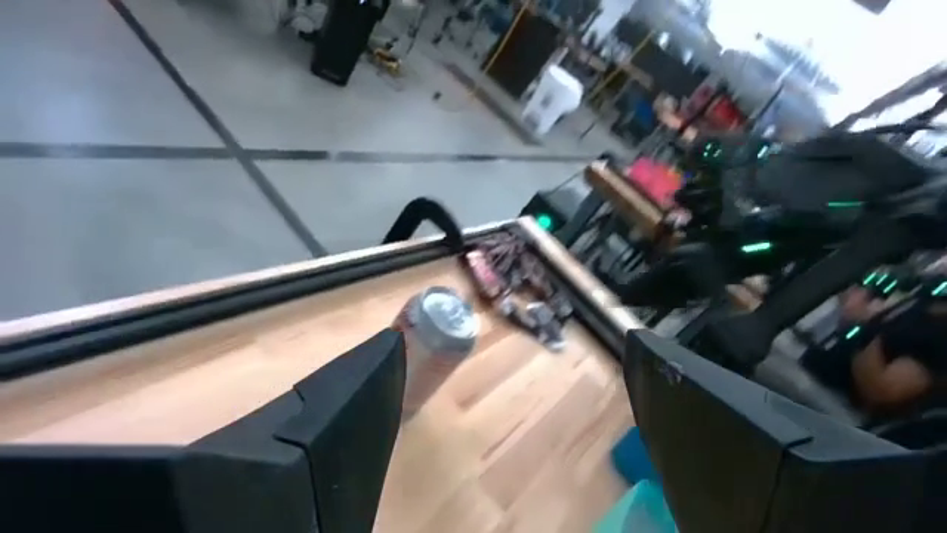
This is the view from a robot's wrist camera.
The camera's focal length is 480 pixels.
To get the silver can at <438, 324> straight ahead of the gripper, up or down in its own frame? Down
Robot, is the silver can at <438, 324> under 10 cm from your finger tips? No
